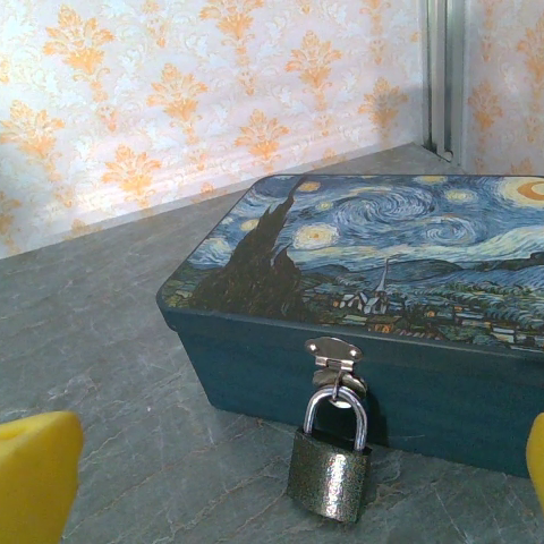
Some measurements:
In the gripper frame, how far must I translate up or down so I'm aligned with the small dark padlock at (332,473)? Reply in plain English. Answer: In tool coordinates, the vertical delta from the gripper's pointing axis to the small dark padlock at (332,473) is 73 mm down.
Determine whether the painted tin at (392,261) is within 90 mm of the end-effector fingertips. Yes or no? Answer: No.
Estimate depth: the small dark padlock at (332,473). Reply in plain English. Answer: In camera coordinates, the small dark padlock at (332,473) has a depth of 171 mm.
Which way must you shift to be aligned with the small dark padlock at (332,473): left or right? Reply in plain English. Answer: For alignment with the small dark padlock at (332,473), the direction of travel is right.
